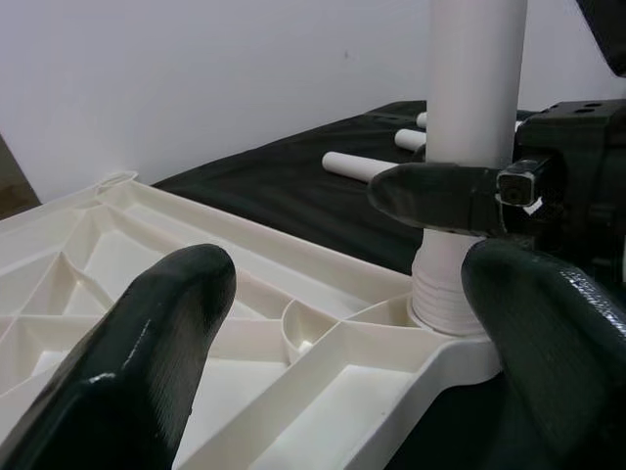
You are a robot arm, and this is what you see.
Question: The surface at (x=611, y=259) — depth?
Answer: Approx. 0.131 m.

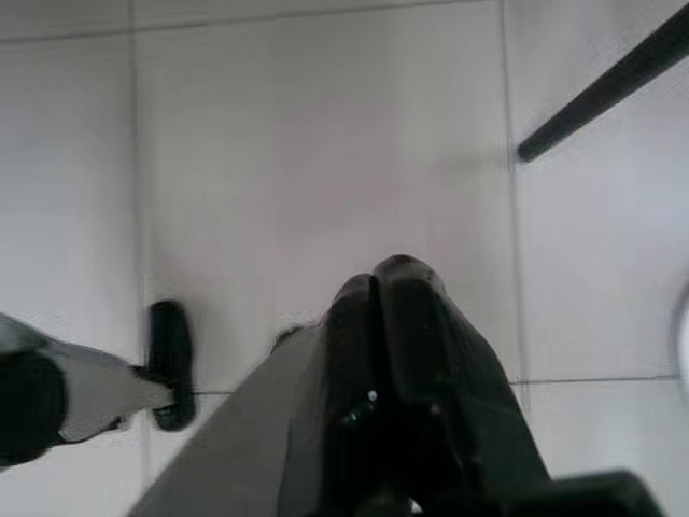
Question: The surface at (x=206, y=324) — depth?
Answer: Approx. 0.633 m.

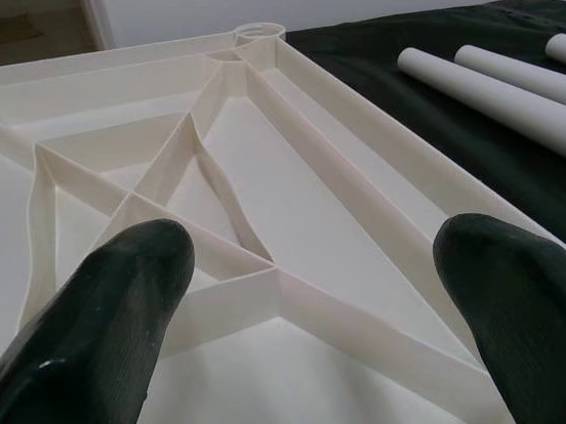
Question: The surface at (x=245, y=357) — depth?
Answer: Approx. 0.170 m.

